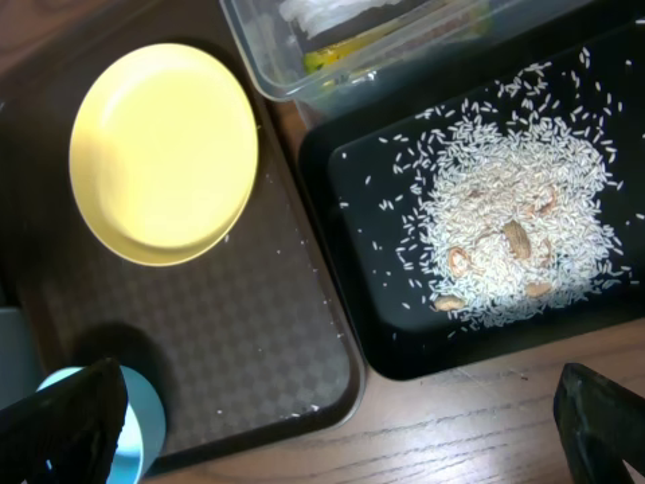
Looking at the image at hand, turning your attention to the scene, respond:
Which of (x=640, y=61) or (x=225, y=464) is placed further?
(x=225, y=464)

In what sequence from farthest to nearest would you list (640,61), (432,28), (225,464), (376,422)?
(225,464) > (376,422) > (640,61) > (432,28)

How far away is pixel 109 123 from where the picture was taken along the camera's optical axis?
399 millimetres

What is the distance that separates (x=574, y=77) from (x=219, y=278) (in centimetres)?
30.8

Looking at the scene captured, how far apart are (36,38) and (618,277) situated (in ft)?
1.801

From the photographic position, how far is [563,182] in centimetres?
29.2

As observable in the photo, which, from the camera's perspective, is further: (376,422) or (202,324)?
(202,324)

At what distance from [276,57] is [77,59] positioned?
0.823ft

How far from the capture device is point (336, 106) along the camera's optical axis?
0.322 meters

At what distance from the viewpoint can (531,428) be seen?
30.5 cm

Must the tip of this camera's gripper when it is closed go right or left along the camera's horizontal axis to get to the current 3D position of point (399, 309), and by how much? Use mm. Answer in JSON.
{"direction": "right", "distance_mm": 56}

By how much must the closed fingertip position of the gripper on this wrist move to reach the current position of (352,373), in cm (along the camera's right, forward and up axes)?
(2.1, 24.7, -6.8)

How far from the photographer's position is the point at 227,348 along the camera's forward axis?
0.374 m

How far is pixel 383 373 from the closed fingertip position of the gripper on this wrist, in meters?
0.232

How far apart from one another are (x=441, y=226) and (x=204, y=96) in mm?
224

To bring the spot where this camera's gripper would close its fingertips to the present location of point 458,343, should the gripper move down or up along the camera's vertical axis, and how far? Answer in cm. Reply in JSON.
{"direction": "down", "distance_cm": 4.0}

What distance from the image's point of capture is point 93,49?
409mm

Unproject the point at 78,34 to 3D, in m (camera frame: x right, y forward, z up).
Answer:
(-0.227, 0.409, 0.194)

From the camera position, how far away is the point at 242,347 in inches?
14.57

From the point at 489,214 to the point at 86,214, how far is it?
1.119 ft

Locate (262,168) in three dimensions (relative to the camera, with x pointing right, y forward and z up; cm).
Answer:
(-4.9, 36.0, 6.0)

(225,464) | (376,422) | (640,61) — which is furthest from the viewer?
(225,464)

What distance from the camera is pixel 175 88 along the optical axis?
14.93 inches

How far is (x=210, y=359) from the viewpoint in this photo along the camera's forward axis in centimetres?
37.9

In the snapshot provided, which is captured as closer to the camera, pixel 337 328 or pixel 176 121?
pixel 337 328

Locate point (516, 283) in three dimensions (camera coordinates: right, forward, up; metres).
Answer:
(0.137, 0.302, -0.029)

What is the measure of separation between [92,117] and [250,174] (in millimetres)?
166
